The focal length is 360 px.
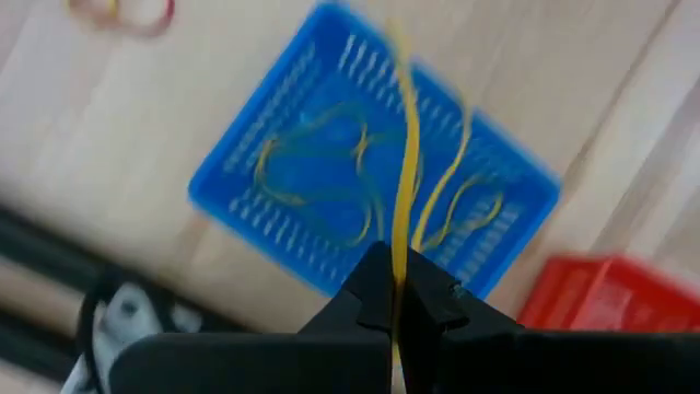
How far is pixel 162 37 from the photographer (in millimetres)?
204

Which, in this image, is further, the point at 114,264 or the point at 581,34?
the point at 581,34

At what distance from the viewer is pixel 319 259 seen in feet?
0.66

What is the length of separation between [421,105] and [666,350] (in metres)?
0.17

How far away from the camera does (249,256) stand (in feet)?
0.74

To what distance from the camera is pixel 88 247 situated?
21.2 centimetres

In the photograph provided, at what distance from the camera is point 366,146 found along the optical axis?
22.3 centimetres

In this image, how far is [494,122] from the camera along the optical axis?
23.4 centimetres

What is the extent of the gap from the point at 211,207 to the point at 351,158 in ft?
0.30

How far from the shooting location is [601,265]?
0.19m

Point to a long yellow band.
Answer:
(407, 164)

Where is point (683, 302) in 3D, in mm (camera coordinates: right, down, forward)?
(216, 67, 230)

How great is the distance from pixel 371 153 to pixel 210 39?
117 mm

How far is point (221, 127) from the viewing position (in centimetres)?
21.4

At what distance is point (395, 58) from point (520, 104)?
0.11m

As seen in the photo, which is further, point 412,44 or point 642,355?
point 412,44

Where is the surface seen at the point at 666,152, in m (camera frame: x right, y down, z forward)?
(0.226, -0.034, 0.252)

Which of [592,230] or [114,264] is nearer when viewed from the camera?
[114,264]
